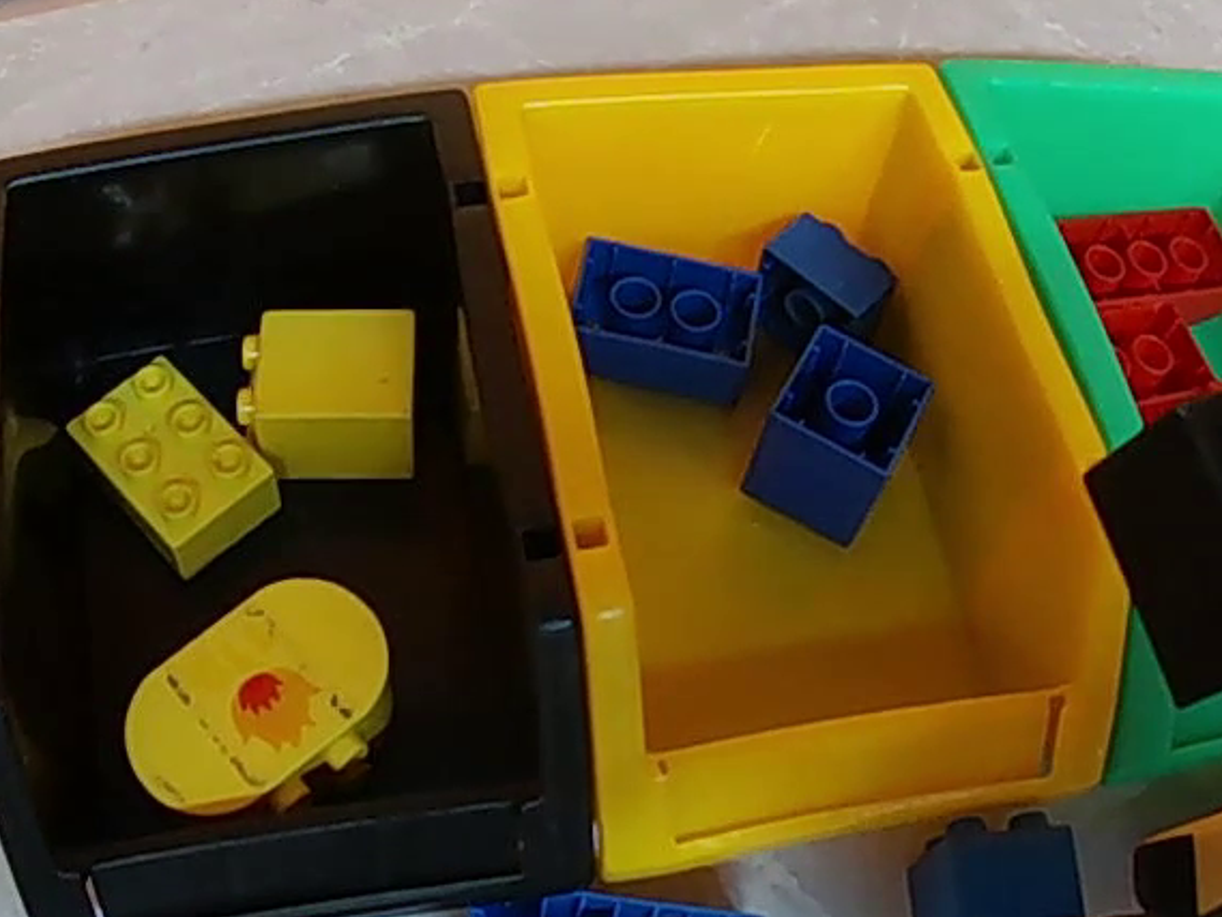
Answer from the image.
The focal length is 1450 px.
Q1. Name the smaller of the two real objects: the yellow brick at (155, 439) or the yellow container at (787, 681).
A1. yellow brick

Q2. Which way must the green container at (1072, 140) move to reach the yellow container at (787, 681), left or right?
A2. left

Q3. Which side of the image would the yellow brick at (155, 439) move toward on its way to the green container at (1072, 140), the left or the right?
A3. right

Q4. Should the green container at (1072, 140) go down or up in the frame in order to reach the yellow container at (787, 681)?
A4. down

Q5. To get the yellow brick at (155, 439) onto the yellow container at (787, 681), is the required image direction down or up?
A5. down

